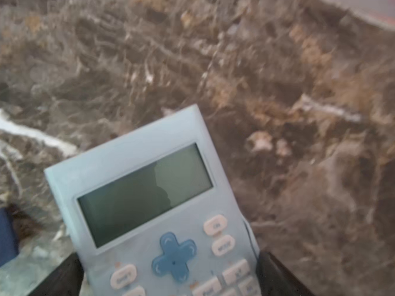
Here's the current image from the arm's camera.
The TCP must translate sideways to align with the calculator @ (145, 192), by 12 millimetres to the left.
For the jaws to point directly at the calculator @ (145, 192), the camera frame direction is up.
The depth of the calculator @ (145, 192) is 94 millimetres.
